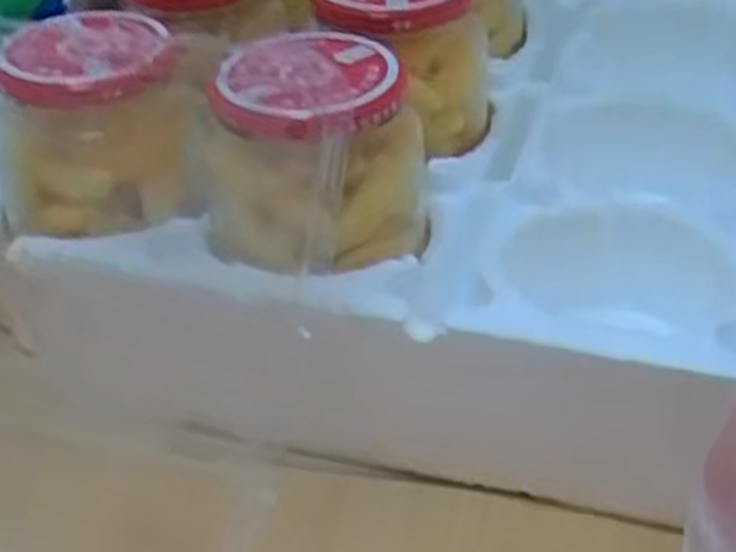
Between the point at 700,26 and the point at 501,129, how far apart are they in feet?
0.478

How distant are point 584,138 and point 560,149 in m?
0.021

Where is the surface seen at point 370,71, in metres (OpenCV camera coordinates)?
(0.001, -0.075, 0.422)

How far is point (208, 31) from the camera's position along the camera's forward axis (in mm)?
514

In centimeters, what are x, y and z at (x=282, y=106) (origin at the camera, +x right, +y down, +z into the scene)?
(-3.0, -5.9, 40.1)

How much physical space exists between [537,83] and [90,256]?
9.65 inches

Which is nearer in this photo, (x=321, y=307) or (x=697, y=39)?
(x=321, y=307)

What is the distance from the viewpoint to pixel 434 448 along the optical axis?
1.416 feet

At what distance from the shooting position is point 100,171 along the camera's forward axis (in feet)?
1.488

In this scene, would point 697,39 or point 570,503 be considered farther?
point 697,39

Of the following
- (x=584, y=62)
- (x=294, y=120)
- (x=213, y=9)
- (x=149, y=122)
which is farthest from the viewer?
(x=584, y=62)

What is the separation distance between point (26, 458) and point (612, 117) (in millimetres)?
299

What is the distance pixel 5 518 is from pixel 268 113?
169mm

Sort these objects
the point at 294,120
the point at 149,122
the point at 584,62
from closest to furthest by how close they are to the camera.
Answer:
the point at 294,120 < the point at 149,122 < the point at 584,62

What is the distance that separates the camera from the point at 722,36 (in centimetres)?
57.9

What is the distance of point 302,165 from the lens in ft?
1.307

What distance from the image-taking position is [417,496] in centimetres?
43.2

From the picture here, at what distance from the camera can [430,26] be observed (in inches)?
19.36

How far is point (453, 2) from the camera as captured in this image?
50.4cm

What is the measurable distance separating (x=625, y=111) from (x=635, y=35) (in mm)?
71

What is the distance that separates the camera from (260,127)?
400 mm

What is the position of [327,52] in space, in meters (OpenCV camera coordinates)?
(-0.015, -0.084, 0.431)

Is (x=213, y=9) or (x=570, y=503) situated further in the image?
(x=213, y=9)
